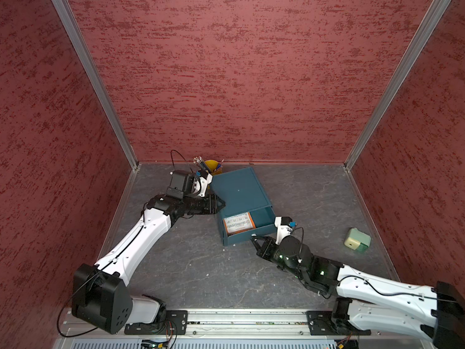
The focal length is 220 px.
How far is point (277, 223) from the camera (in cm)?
71.0
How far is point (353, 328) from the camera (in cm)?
63.8
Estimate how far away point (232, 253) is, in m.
0.911
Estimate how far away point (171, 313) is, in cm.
76.9
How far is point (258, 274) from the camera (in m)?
0.861
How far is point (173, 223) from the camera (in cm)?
59.0
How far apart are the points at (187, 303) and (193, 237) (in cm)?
25.5
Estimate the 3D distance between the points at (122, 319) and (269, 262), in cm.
40.5
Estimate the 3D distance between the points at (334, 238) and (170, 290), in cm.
69.7
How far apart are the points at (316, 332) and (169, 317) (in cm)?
49.3
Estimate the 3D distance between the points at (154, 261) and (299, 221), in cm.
64.1
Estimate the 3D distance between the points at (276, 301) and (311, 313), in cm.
11.9
